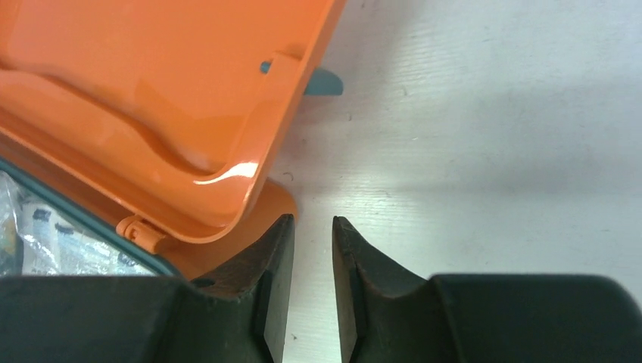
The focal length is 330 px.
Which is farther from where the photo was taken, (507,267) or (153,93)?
(507,267)

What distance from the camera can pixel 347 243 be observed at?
105 millimetres

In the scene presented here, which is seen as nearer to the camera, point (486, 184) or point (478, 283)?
point (478, 283)

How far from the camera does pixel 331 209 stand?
24.2 cm

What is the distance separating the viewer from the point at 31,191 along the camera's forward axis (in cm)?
14.9

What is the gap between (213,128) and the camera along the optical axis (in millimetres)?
153

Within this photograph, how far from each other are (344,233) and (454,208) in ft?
0.413

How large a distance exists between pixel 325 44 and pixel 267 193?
132 millimetres

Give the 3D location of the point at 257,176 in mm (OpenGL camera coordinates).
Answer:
(-25, 2, -135)

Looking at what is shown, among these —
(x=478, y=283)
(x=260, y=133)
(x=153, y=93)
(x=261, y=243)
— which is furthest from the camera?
(x=153, y=93)

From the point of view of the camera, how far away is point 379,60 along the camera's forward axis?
0.676 feet

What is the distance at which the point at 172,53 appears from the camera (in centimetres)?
15.6

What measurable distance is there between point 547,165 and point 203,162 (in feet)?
0.627

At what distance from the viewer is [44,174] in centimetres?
15.2

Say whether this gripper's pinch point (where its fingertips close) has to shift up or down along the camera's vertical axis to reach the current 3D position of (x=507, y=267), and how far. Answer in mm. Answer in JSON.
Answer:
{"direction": "down", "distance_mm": 38}

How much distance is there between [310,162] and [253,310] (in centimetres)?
18.1

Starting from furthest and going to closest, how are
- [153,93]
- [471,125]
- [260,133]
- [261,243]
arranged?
[471,125], [153,93], [260,133], [261,243]

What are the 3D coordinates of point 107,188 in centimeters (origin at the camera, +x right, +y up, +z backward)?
(-9.3, -0.3, -14.4)

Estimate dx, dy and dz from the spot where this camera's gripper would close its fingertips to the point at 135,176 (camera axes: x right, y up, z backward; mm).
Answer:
(-83, 20, -4)

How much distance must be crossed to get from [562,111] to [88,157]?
0.824 feet

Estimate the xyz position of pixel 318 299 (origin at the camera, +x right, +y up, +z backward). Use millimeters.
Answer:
(0, -96, -266)

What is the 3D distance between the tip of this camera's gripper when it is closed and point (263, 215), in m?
0.077

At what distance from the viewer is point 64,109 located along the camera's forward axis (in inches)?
6.45

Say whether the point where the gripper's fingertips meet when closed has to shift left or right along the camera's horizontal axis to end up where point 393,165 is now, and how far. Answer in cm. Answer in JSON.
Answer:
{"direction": "right", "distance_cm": 5.3}

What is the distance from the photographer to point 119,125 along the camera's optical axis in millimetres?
156

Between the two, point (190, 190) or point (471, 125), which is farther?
point (471, 125)

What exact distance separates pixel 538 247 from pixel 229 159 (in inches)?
7.57
